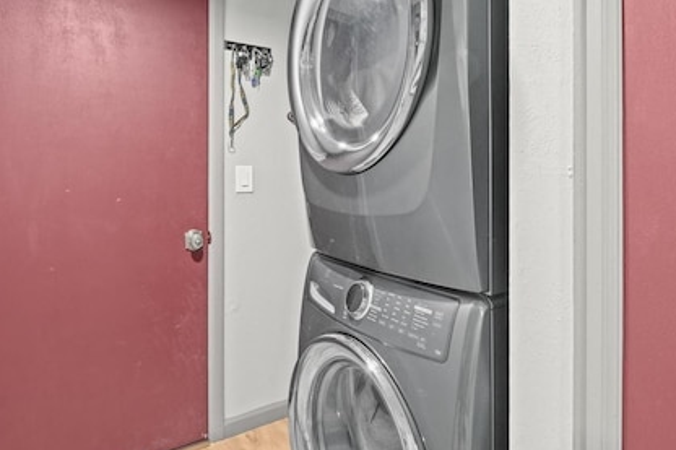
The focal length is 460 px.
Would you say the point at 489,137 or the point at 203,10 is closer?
the point at 489,137

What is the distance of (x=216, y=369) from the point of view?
2.25 meters

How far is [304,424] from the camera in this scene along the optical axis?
1268 millimetres

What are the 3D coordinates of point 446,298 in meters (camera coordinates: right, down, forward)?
(0.21, 0.14, 0.86)

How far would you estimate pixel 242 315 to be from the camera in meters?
2.30

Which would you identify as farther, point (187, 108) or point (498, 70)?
point (187, 108)

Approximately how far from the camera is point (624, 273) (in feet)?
1.95

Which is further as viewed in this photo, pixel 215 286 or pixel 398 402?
pixel 215 286

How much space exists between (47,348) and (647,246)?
206cm

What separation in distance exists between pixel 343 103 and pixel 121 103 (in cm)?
126

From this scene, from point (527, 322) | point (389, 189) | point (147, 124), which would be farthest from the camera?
point (147, 124)

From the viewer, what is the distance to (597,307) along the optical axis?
60cm

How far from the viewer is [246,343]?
2332mm

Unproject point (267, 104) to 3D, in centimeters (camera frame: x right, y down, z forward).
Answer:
(-33, -58, 223)

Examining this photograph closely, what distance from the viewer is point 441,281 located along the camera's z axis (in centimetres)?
85

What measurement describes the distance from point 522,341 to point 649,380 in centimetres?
18

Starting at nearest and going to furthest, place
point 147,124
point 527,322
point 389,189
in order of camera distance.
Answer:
point 527,322 → point 389,189 → point 147,124

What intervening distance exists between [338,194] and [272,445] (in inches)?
63.0

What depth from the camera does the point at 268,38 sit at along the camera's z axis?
7.28ft

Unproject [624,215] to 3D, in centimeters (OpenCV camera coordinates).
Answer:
(40, -1, 59)

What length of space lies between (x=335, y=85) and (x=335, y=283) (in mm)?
478

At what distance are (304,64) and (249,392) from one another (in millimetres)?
1735

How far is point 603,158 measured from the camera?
58 centimetres
